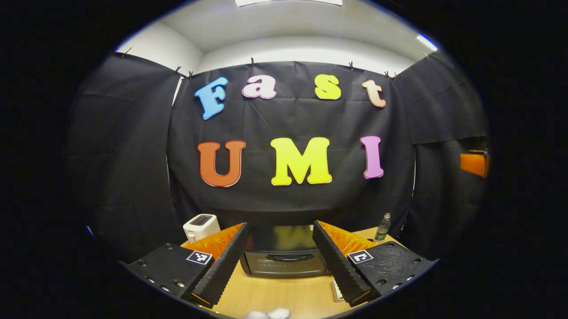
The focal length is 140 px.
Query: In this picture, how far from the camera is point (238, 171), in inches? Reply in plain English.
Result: The range from the camera to point (238, 171) is 28.6 in.
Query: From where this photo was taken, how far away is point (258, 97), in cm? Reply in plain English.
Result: Relative to the camera, point (258, 97) sits at a depth of 72.4 cm.
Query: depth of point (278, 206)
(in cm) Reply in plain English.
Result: From the viewpoint of this photo, point (278, 206) is 70.6 cm away.
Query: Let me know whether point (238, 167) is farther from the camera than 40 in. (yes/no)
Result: No
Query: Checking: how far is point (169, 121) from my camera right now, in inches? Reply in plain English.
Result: The depth of point (169, 121) is 27.4 in.
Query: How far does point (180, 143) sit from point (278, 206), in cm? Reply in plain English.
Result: The segment joining point (278, 206) and point (180, 143) has a length of 73.7 cm.
